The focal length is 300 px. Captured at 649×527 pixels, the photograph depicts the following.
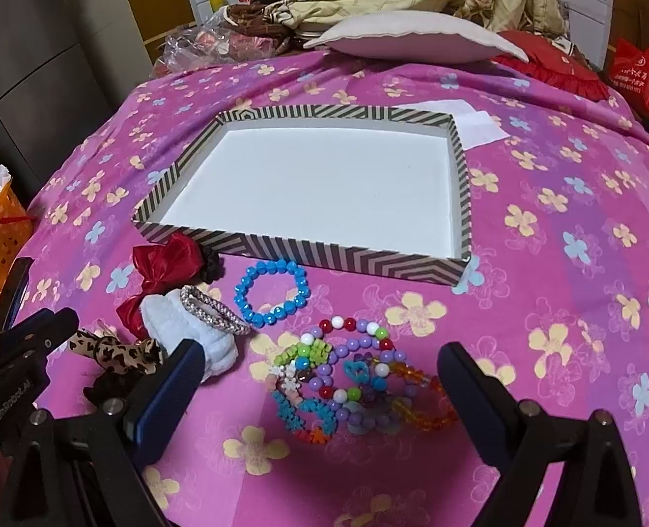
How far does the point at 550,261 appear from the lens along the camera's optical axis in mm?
227

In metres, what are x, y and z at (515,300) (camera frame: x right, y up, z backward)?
(0.158, -0.031, -0.212)

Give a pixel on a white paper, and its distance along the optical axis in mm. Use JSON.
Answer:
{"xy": [475, 125], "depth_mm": 353}

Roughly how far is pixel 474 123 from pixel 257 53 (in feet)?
2.29

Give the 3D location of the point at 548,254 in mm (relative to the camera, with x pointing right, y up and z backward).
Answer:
(216, 8, -231)

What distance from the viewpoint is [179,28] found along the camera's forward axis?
0.73m

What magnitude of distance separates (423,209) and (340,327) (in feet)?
0.47

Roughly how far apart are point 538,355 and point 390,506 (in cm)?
15.4

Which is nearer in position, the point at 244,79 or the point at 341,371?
the point at 341,371

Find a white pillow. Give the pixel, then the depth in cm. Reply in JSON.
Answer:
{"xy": [411, 39], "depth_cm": 41.5}

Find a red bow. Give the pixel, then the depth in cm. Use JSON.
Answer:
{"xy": [163, 267], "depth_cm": 25.0}

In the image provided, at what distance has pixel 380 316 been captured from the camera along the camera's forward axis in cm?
22.4

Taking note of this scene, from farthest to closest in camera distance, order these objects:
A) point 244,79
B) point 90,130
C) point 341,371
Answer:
point 90,130 > point 244,79 > point 341,371

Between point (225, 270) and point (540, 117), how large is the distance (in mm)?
547

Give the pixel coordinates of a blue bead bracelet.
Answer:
[271, 290]

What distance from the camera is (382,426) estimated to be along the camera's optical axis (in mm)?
175

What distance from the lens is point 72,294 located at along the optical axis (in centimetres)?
27.0

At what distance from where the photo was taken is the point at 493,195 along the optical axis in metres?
0.28

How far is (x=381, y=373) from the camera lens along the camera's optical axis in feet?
0.60

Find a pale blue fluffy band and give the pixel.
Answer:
(195, 336)

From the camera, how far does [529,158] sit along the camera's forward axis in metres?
0.31

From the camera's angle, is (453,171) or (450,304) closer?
(450,304)

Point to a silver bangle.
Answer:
[214,309]
